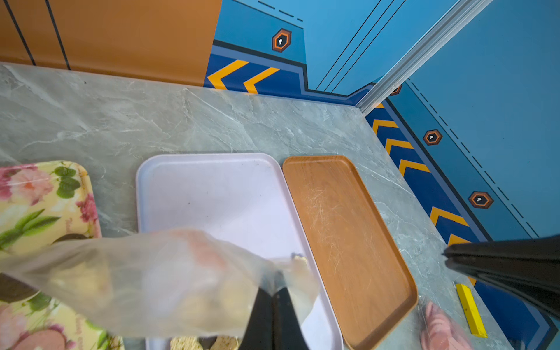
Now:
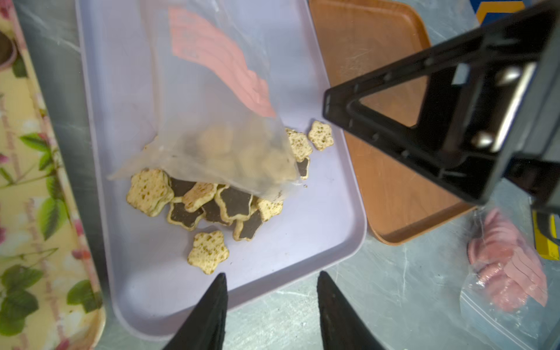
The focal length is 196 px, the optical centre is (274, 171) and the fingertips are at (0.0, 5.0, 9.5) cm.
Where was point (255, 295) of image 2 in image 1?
out of view
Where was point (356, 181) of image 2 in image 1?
[329, 300]
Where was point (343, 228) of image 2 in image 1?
[326, 347]
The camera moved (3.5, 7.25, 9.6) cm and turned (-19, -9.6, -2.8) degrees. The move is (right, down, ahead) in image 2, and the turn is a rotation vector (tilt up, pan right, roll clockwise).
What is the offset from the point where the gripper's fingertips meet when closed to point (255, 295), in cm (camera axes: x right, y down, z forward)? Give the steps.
Match in image 1: out of view, so can't triangulate
Depth by eye ≈ 15.9 cm
Right of the camera ≈ -1.5 cm
Down from the camera ≈ 9.4 cm
From the fingertips = (right, down, depth) - fingertips = (-1.5, 9.4, 15.9) - (0.0, 5.0, 9.5) = (-1.5, 4.4, 6.4) cm
Between the fingers? no
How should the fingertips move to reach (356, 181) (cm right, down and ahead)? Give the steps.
Match in image 1: (329, 300)
Lens distortion: small, but non-square pixels can throw off triangulation
Depth by eye ≈ 21.4 cm
Right of the camera = (x - centre x) × depth / focal length = (356 - 274) × 21.4 / 196 = 9.0 cm
Down from the camera = (y - centre y) × depth / focal length = (181 - 171) × 21.4 / 196 = 1.1 cm
From the fingertips = (right, down, depth) - fingertips = (9.0, 1.1, 21.4) - (0.0, 5.0, 9.5) = (9.0, -3.9, 11.9) cm
Between the fingers? no
